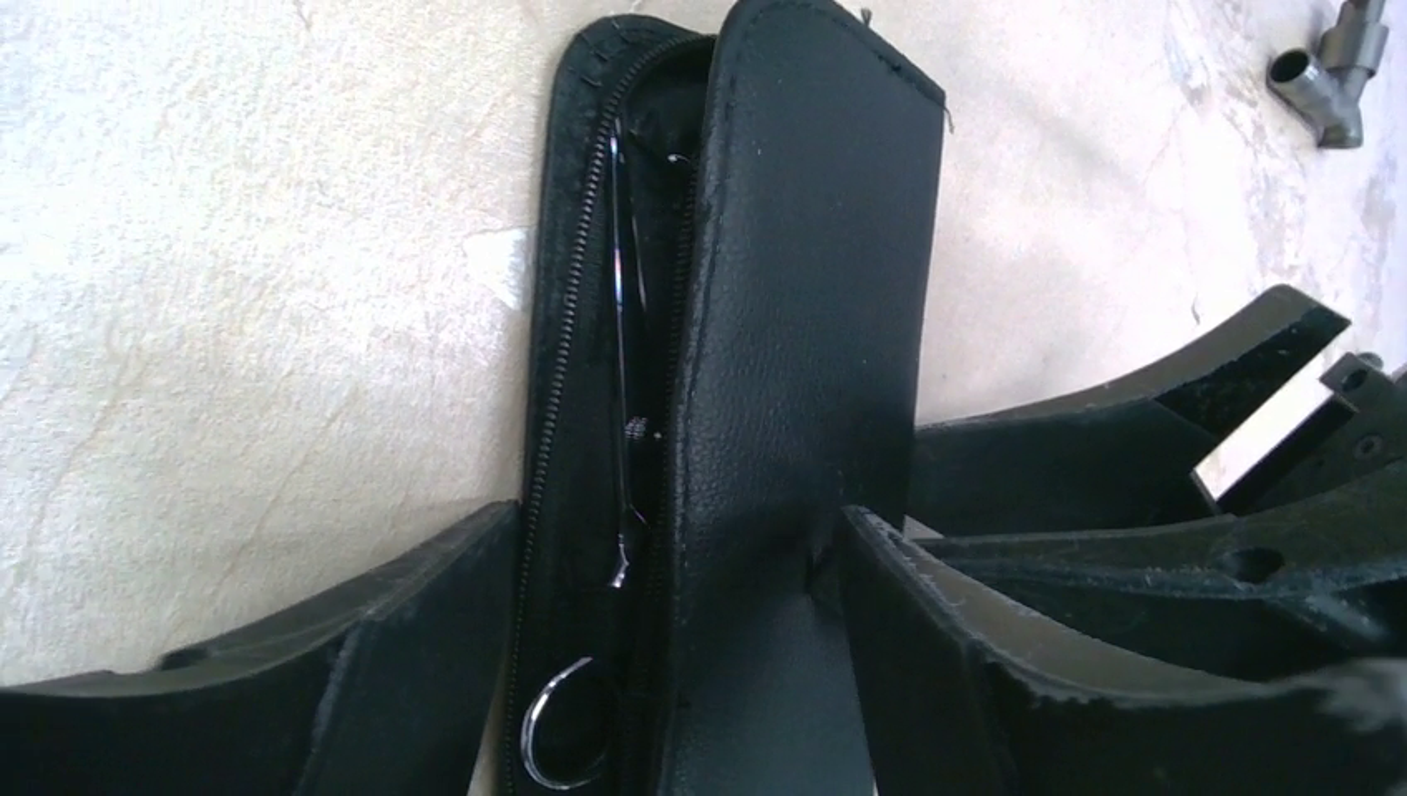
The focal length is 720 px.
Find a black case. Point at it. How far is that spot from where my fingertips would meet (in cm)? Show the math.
Where the fingertips would meet: at (675, 521), depth: about 14.8 cm
Black case: at (798, 108), depth: about 14.2 cm
Ahead = object depth - fingertip depth = 14.2 - 14.8 = -0.6 cm
Right of the fingertips: about 2.5 cm
Down from the fingertips: about -8.3 cm
Total distance = sqrt(ahead^2 + right^2 + down^2) = sqrt((-0.6)^2 + 2.5^2 + (-8.3)^2) = 8.7 cm
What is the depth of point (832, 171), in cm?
14.9
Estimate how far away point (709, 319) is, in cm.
13.1
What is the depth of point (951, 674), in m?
0.078
